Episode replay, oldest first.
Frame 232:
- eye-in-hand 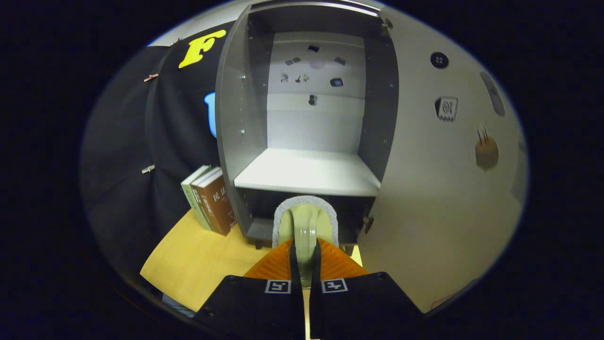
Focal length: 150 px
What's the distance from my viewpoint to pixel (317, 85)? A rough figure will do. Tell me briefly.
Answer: Measured from the camera, pixel (317, 85) is 18 inches away.
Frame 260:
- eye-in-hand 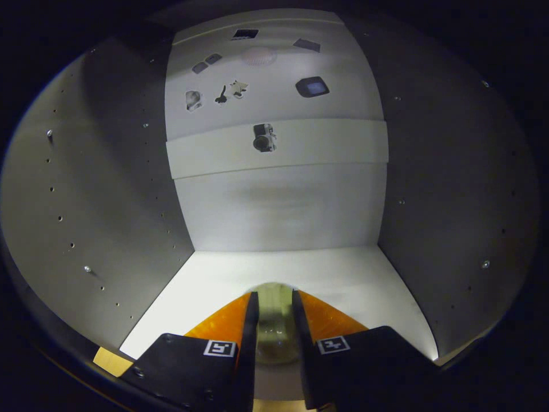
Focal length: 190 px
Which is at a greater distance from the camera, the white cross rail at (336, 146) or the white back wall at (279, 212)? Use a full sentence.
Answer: Between the white cross rail at (336, 146) and the white back wall at (279, 212), the one lying at greater depth is the white back wall.
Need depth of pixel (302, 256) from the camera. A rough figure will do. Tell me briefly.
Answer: Along the camera's viewing axis, pixel (302, 256) is 12 inches out.
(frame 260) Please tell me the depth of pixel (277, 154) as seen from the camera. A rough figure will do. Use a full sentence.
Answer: The estimated depth of pixel (277, 154) from the camera is 10 inches.
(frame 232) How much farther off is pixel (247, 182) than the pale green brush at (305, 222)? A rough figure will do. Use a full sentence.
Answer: Depth-wise, pixel (247, 182) exceeds the pale green brush at (305, 222) by 7 inches.
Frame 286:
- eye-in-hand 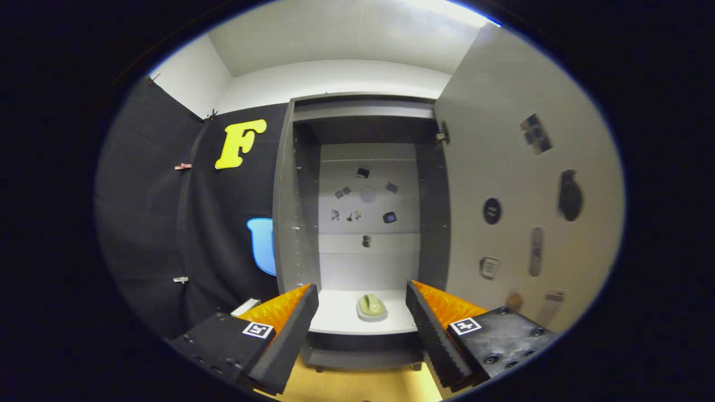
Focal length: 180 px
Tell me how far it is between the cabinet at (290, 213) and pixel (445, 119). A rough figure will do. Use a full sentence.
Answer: In the real scene, the cabinet at (290, 213) and pixel (445, 119) are separated by 17 inches, point to point.
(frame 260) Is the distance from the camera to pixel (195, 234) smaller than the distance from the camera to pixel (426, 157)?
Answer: No.
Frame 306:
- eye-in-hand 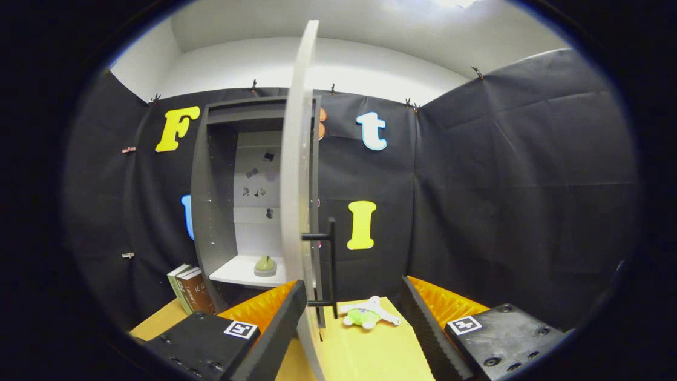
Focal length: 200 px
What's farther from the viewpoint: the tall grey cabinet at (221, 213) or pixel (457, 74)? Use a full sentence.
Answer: From the camera's viewpoint, the farther of the tall grey cabinet at (221, 213) and pixel (457, 74) is pixel (457, 74).
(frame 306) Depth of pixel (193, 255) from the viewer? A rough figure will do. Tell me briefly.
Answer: Pixel (193, 255) is at a depth of 31 inches.
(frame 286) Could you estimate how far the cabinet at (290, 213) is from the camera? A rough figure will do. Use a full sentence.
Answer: In camera coordinates, the cabinet at (290, 213) has a depth of 16 inches.
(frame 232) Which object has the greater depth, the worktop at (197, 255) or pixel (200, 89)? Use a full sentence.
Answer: Between the worktop at (197, 255) and pixel (200, 89), the more distant from the lens is pixel (200, 89).
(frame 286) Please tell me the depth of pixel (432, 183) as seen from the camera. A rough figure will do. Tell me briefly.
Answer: The camera's distance to pixel (432, 183) comes out to 20 inches.
